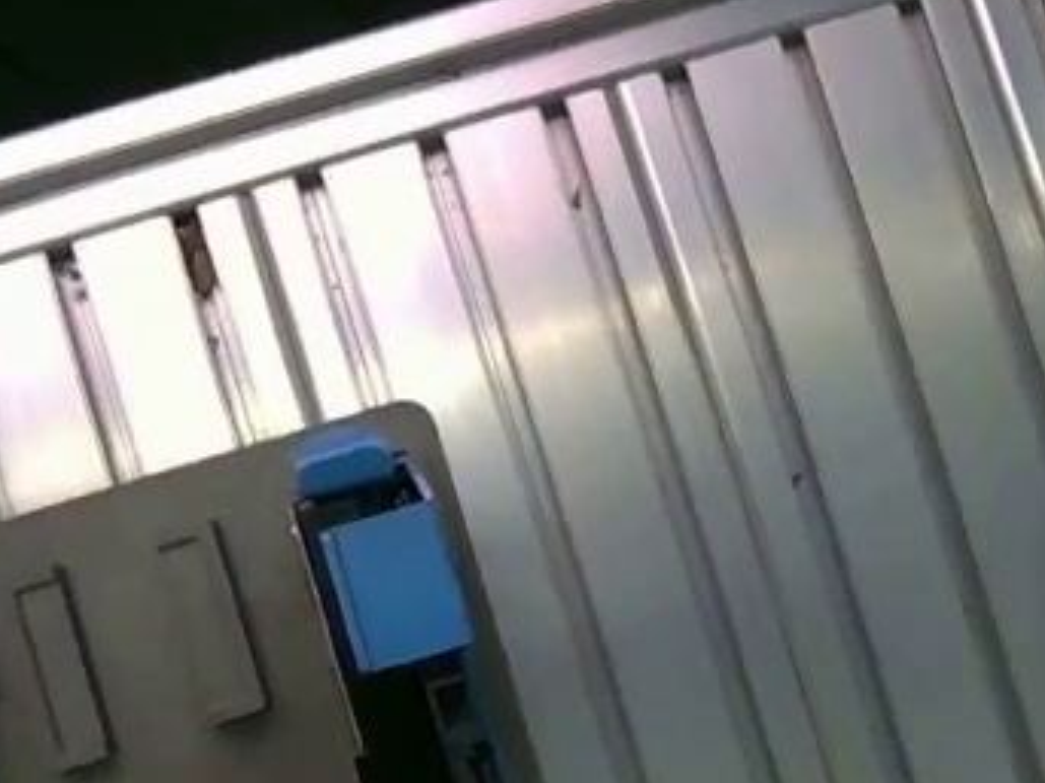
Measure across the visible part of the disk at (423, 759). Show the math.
True size ≈ 2.4 cm
Opposite edges: (361, 775), (494, 742)
Size in pixels = √((494 - 361)² + (775 - 742)²) = 137 px
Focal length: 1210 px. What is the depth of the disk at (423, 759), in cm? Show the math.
Distance = focal length · true size / size in pixels = 1210 · 2.4 / 137 = 21.2 cm
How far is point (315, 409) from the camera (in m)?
0.37
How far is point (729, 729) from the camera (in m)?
0.37
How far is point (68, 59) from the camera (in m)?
1.21
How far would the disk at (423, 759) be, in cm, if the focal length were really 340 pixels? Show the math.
Distance = focal length · true size / size in pixels = 340 · 2.4 / 137 = 6.0 cm
